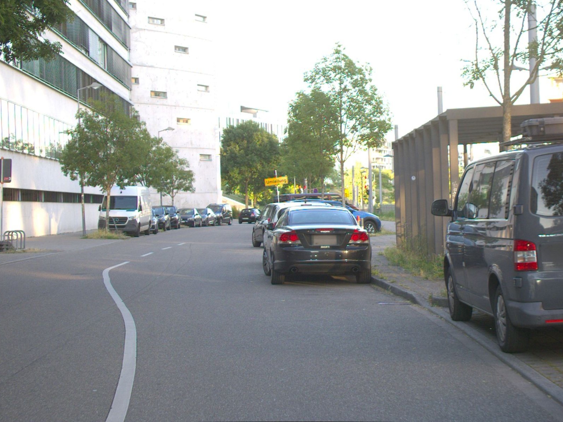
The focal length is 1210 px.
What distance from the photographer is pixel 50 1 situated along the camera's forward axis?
18553 millimetres

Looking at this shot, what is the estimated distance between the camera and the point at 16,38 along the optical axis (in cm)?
1803

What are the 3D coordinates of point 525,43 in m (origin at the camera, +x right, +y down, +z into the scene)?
(3.40, -2.31, 16.75)

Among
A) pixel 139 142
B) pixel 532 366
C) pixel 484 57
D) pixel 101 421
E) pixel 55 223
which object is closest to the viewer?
pixel 101 421

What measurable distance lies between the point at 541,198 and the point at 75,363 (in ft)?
14.8

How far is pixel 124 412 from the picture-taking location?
8686 millimetres

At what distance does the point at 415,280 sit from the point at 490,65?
14.8 feet

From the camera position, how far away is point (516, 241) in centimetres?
1095

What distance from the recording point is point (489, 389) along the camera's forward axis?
378 inches

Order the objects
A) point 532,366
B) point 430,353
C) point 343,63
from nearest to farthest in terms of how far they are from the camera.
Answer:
1. point 532,366
2. point 430,353
3. point 343,63

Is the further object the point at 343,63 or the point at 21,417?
the point at 343,63

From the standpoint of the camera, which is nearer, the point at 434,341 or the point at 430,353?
the point at 430,353

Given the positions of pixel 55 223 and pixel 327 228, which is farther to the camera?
pixel 55 223

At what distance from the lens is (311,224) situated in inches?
833

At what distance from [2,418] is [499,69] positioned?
33.9 ft

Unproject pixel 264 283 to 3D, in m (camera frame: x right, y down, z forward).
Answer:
(-0.30, 1.32, 22.11)

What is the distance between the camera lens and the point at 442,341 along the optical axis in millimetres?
12649

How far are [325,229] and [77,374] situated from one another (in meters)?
10.7

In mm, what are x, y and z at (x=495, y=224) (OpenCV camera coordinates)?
(2091, 130, 11746)

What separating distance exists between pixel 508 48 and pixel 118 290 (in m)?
7.98

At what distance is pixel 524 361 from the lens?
434 inches

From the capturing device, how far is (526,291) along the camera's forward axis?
1061cm

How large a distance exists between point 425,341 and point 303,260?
816 cm
